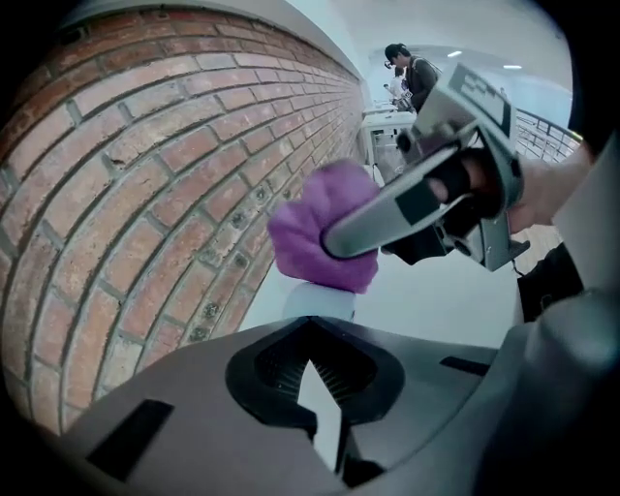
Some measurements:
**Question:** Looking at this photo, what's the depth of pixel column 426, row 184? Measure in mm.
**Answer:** 65 mm

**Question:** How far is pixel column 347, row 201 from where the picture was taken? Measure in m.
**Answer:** 0.105 m

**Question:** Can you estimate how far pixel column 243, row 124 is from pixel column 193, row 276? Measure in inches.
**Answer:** 13.8 in

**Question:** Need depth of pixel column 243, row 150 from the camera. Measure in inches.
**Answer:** 11.4 in

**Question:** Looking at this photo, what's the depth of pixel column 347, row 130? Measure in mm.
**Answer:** 1060 mm

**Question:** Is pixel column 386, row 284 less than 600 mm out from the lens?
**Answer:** Yes

